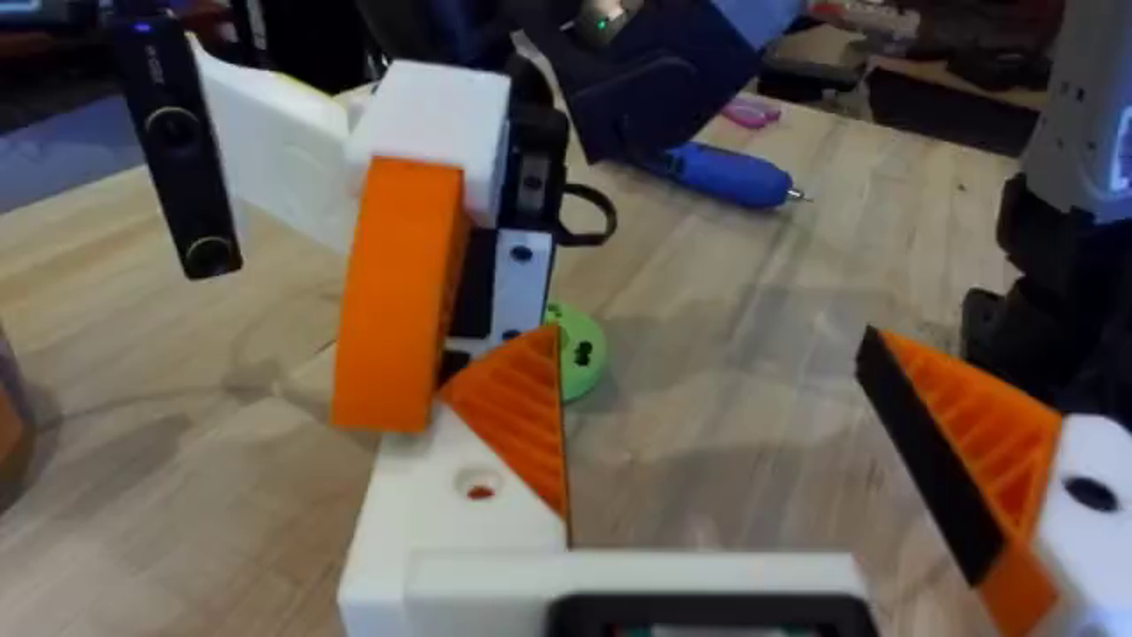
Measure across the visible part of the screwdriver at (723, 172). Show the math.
Physical size ≈ 4.5 cm
Opposite edges: (717, 197), (729, 151)
Size in the image = √((729 - 717)² + (197 - 151)²) = 48 px
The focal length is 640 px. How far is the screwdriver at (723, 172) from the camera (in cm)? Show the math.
Depth = focal length · physical size / size in the image = 640 · 4.5 / 48 = 60.0 cm
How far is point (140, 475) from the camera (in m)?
0.331
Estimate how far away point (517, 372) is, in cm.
14.2
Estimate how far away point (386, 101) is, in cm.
15.6
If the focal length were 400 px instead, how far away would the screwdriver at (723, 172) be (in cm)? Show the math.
Depth = focal length · physical size / size in the image = 400 · 4.5 / 48 = 37.5 cm
